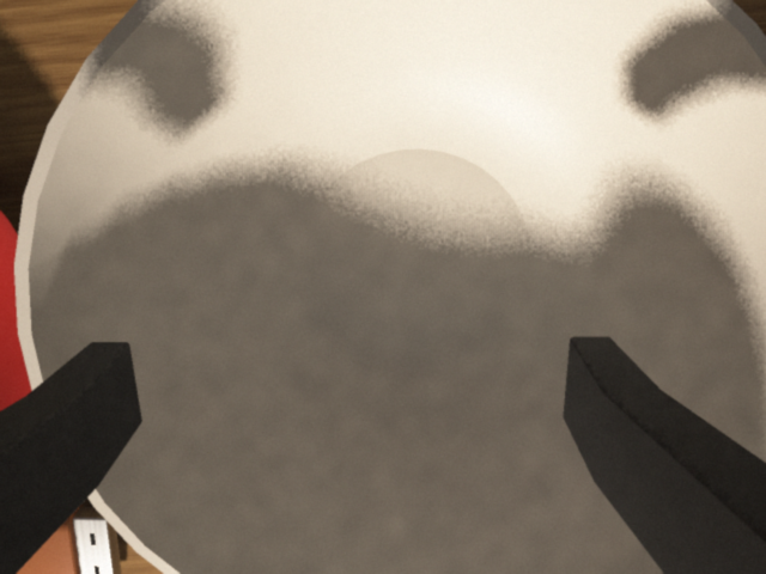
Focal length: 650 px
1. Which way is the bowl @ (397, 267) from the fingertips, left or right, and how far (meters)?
right: 0.012 meters
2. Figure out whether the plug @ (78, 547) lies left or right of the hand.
left
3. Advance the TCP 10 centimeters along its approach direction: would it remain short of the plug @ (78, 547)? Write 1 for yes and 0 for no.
0
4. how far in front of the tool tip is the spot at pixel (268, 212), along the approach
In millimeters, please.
61 millimeters
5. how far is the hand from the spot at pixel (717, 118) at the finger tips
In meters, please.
0.104 meters
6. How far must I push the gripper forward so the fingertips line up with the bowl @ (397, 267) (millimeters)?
64 millimeters
